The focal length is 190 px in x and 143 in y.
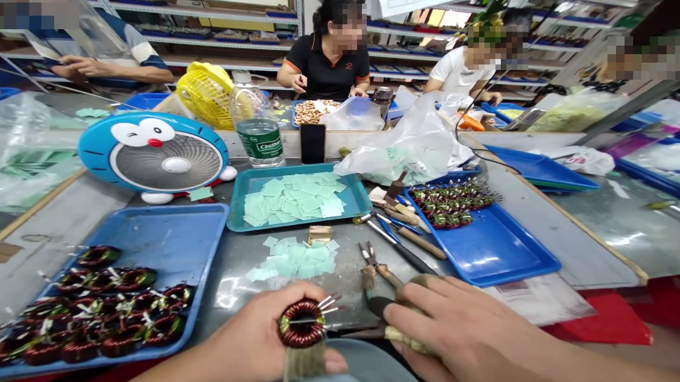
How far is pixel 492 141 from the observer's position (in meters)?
0.732

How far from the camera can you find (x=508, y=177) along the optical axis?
0.545m

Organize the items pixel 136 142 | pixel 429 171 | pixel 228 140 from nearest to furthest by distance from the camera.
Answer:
pixel 136 142
pixel 429 171
pixel 228 140

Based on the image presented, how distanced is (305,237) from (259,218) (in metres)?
0.127

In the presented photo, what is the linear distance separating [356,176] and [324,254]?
28.4cm

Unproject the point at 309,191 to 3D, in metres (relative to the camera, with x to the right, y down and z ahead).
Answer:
(-0.083, 0.003, 0.522)

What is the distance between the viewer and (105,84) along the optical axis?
932 mm

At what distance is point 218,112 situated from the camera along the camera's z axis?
1.901 ft

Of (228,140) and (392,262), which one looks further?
(228,140)

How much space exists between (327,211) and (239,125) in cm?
34.0

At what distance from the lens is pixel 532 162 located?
804 mm

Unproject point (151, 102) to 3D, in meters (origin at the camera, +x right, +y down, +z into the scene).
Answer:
(-0.854, -0.536, 0.859)

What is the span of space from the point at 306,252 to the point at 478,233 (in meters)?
0.446

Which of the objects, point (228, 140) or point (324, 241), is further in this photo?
point (228, 140)

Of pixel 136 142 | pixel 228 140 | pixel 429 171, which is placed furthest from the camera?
pixel 228 140

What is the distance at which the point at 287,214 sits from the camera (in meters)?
0.470

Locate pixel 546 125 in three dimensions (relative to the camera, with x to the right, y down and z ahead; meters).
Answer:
(0.830, -0.348, 0.796)

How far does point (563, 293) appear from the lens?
0.427 metres

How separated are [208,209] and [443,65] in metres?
1.432

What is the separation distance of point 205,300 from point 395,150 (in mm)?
639

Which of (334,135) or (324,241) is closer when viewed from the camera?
(324,241)

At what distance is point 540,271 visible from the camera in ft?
1.496

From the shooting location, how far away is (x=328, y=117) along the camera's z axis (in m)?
0.630
